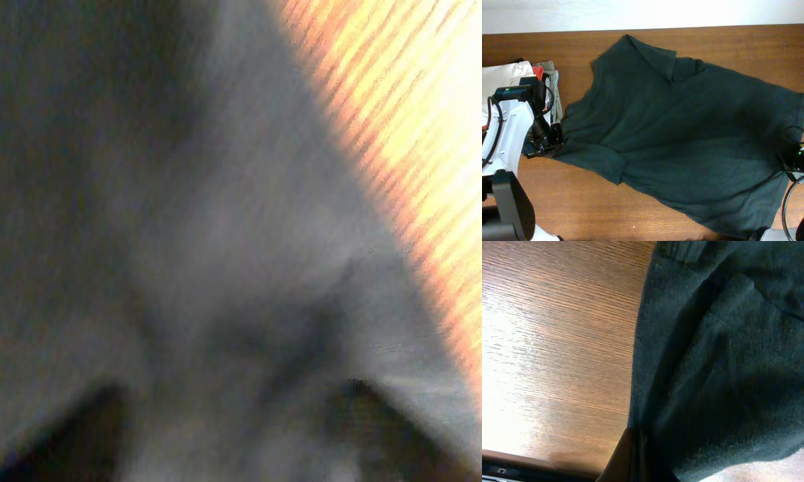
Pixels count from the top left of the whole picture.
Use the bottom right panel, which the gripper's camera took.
<question>If I'm looking through this camera, how far away is point x=590, y=417? Use a full sentence.</question>
<answer>The camera is separated from point x=590, y=417 by 22.6 centimetres.</answer>
<question>what depth is point x=593, y=468 at
Use a full sentence.</question>
<answer>Point x=593, y=468 lies at roughly 28.5 centimetres from the camera.</answer>
<question>Determine whether the cloth seen at x=747, y=361 or point x=763, y=303 is closer to the camera. Use a full sentence.</question>
<answer>Checking the cloth seen at x=747, y=361 against point x=763, y=303, the one with less depth is point x=763, y=303.</answer>
<question>What depth would a depth sensor at the camera report for point x=794, y=357? Use a full sentence.</question>
<answer>Point x=794, y=357 lies at roughly 16.8 centimetres from the camera.</answer>
<question>Which one is closer up, point x=706, y=447 or point x=490, y=270? Use a full sentence.</question>
<answer>From the camera's viewpoint, the closer of point x=706, y=447 and point x=490, y=270 is point x=490, y=270.</answer>
